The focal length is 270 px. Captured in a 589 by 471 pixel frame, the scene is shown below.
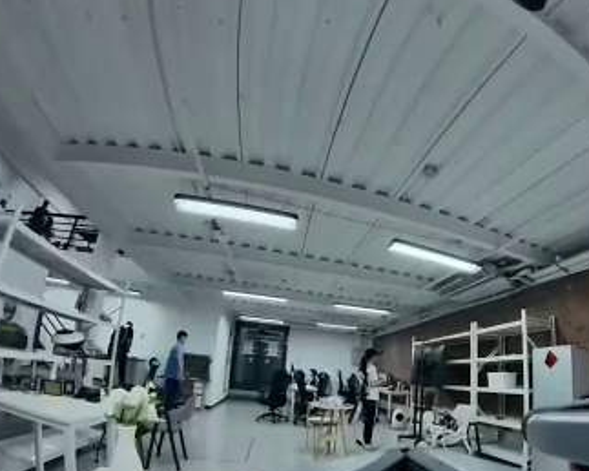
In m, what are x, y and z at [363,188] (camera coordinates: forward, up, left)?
(2.743, 0.478, -0.660)

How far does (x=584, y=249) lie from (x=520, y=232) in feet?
3.379

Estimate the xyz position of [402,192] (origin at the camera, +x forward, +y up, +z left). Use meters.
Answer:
(2.652, 0.466, -1.031)

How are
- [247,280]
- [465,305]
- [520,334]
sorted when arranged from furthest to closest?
[247,280], [465,305], [520,334]

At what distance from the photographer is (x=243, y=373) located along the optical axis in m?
5.557

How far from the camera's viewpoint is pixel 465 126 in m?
1.801

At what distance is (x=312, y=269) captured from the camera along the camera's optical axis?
14.378 feet

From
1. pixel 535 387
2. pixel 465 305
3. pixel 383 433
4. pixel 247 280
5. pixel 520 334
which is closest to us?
pixel 535 387

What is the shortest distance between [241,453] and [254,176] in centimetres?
329.6

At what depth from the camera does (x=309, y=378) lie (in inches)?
198.59

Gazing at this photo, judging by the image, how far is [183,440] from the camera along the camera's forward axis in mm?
2782

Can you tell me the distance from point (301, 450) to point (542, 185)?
4.419 metres

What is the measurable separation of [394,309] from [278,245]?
2.740 metres

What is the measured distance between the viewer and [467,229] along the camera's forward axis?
269.4cm

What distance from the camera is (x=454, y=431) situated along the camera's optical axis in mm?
1970

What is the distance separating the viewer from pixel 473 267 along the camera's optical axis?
279.8cm

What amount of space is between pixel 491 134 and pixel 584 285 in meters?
2.390

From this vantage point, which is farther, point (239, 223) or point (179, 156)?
point (239, 223)

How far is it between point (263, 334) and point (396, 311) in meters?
2.888

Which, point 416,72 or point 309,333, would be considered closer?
point 416,72

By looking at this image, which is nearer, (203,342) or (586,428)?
(586,428)

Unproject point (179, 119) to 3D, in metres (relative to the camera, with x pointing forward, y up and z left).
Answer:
(2.318, 0.934, 0.941)

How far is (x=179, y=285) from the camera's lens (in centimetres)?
573.0
